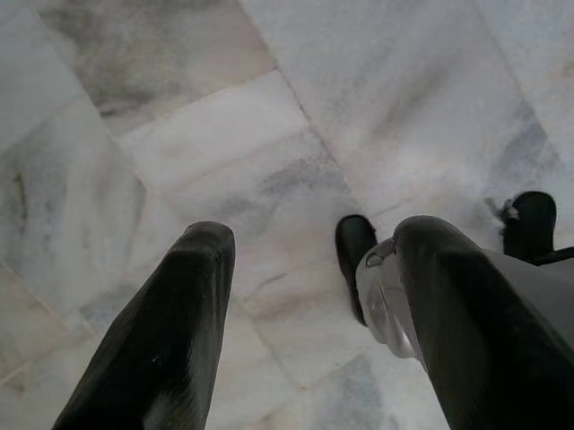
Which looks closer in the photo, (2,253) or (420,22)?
(420,22)

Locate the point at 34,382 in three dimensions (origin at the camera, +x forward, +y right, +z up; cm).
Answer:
(69.4, -48.8, -31.9)

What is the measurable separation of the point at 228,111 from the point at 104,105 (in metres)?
0.224

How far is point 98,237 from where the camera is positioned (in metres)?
0.663

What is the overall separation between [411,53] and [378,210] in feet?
0.882

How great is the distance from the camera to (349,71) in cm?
61.3

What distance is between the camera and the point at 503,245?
2.038 feet

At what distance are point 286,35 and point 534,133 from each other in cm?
45.1

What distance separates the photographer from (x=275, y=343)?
655 millimetres

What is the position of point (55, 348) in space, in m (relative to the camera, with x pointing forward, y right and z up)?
(0.685, -0.443, -0.253)

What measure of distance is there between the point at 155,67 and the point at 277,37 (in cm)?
21.8

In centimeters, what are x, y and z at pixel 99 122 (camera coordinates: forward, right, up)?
(64.6, -34.0, 16.6)

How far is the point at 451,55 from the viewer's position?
60.4 cm

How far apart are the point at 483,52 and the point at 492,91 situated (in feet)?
0.219

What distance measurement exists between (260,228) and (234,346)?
0.220m

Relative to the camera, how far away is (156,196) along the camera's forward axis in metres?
0.648

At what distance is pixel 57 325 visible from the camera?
0.681m

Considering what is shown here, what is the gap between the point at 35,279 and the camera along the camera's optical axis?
2.229 ft

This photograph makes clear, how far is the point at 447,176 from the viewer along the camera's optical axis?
2.034ft
